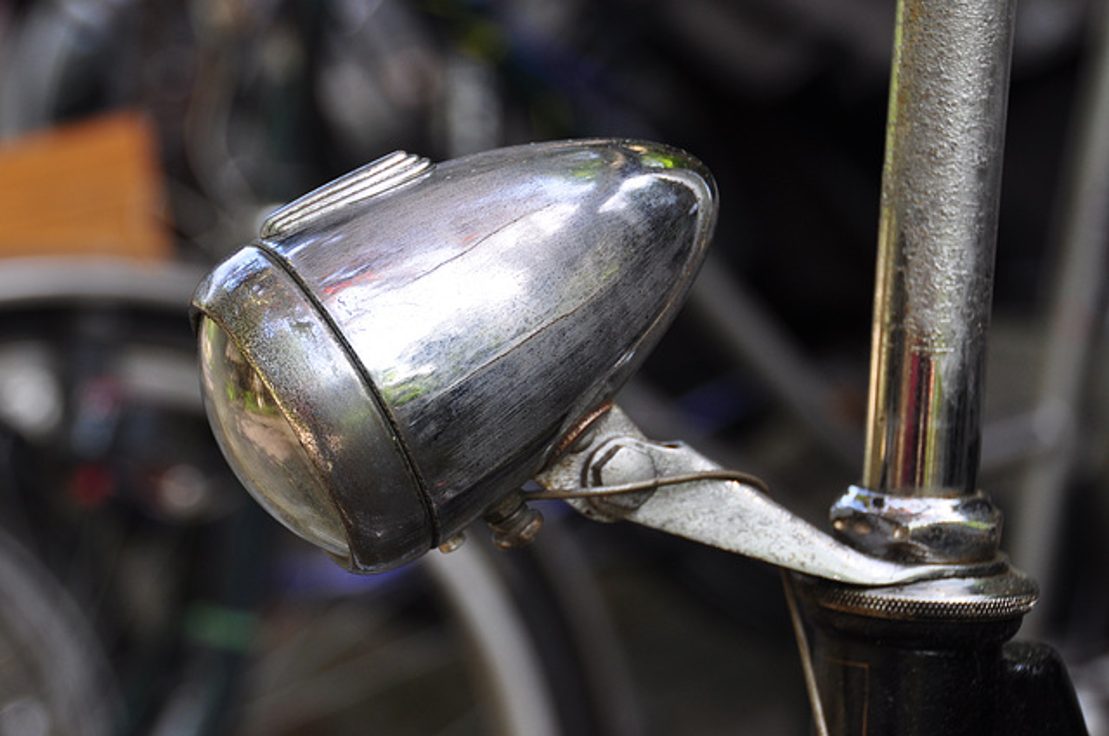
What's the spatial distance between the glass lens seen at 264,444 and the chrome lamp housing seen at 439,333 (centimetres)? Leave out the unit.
4.0
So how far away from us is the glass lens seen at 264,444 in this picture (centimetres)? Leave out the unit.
32.4
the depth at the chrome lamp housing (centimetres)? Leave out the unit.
31.6
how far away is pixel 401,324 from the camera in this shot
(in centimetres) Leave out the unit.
31.5
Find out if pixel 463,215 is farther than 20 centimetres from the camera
yes
